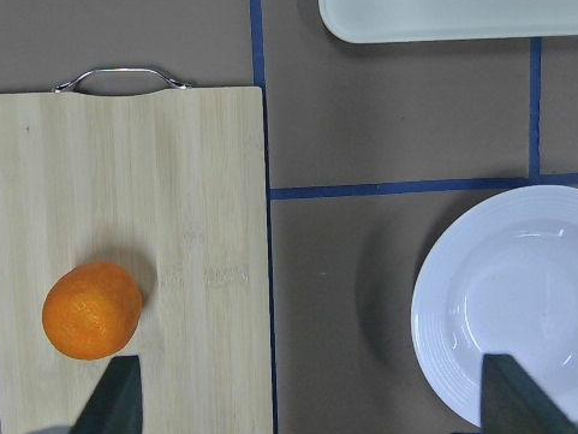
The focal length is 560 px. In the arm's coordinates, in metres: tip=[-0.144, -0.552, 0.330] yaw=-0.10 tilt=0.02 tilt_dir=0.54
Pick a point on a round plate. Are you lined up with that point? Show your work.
Round plate: at (532, 278)
Where the gripper would land: (271, 198)
Gap right in the picture ≈ 0.237 m
Gap up in the picture ≈ -0.075 m
Picture right, in the arm's axes = (cos(yaw), sin(yaw)) = (cos(-0.10), sin(-0.10)) = (0.995, -0.100)
Picture up, in the arm's axes = (-sin(yaw), cos(yaw)) = (0.100, 0.995)
Move = gap right * picture right + gap up * picture up = 0.237 * (0.995, -0.100) + (-0.075) * (0.100, 0.995) = (0.228, -0.098) m
New position = tip + move = (-0.144, -0.552) + (0.228, -0.098) = (0.084, -0.650) m
Distance to move = sqrt(0.228^2 + (-0.098)^2) = 0.248 m
Lined up (within 0.02 m)? 0.248 >= 0.02, so no
